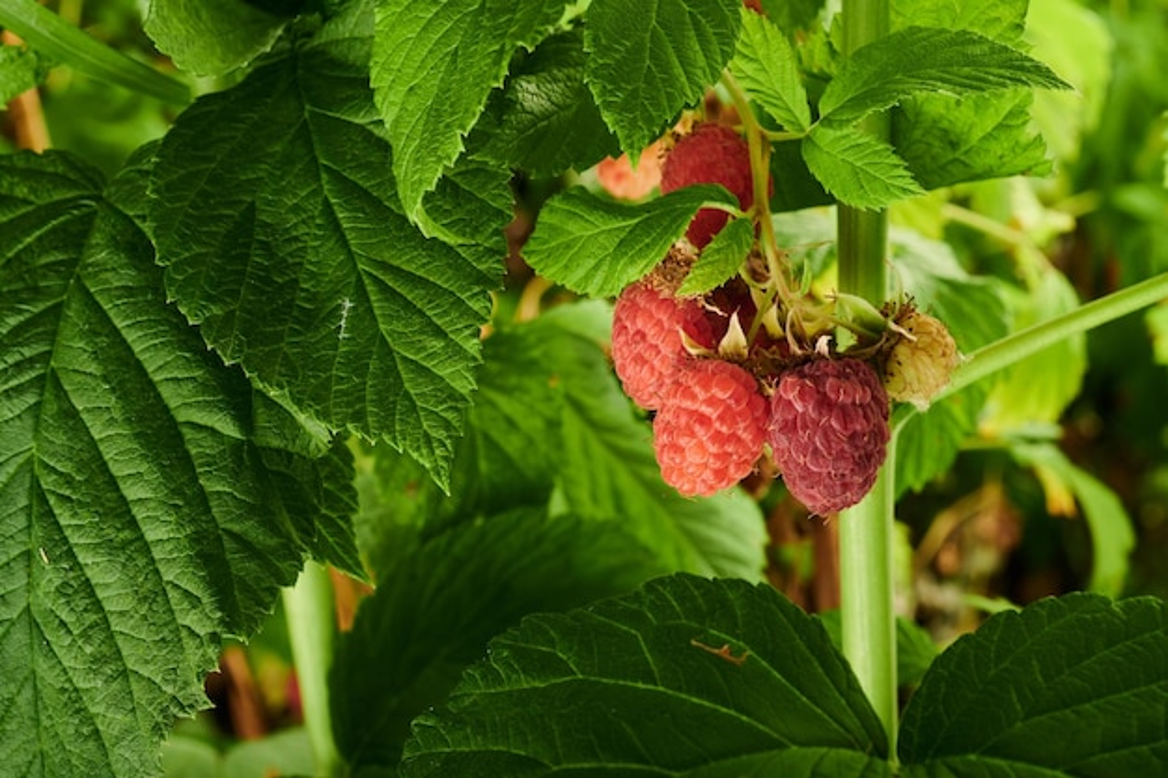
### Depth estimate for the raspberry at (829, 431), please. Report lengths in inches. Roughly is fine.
11 inches

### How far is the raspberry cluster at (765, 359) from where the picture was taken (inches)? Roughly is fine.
12 inches

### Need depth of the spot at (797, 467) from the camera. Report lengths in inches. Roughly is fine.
12 inches

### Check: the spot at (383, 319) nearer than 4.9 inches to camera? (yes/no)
no

